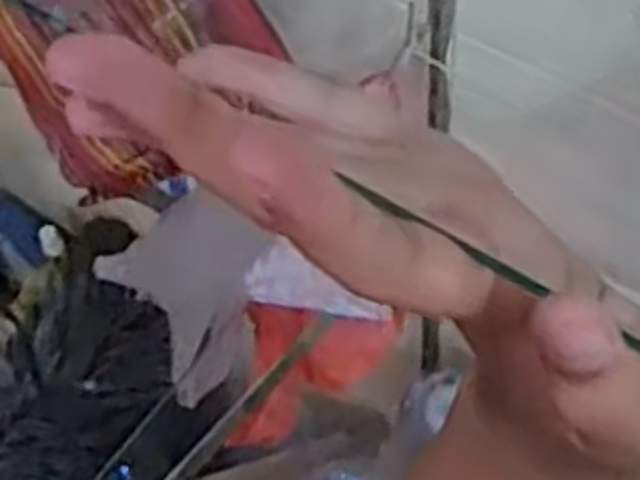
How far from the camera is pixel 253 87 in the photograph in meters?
0.273

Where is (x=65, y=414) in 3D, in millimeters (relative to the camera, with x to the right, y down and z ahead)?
(-214, 146, 1037)

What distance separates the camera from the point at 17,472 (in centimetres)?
102.0

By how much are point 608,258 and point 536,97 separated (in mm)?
110

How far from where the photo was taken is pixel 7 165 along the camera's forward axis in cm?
117.7

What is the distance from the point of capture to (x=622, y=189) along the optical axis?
2.059ft

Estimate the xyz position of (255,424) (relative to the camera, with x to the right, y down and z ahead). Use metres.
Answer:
(-0.044, 0.126, 0.842)

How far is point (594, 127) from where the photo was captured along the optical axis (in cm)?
60.3

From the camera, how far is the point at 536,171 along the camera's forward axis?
0.651 metres

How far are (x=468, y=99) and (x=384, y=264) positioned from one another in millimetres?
442

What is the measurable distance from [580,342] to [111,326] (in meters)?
0.867

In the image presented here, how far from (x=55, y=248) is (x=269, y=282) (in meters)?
0.504

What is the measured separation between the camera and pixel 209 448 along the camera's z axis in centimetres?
63.7

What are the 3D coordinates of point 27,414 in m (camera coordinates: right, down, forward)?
(-0.247, 0.146, 1.039)

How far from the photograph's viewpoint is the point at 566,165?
2.094 feet

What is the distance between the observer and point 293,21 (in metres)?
0.677
